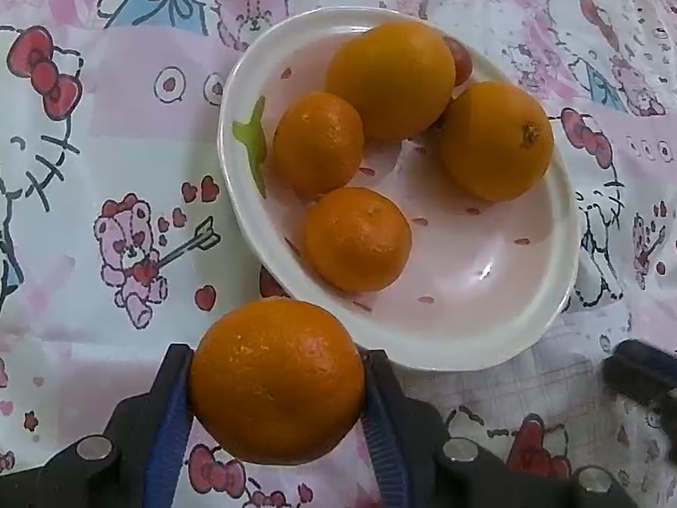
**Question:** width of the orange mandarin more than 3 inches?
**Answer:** no

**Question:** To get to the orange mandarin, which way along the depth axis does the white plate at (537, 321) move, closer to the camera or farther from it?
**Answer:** closer

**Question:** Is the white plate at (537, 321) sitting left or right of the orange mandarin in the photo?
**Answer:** right

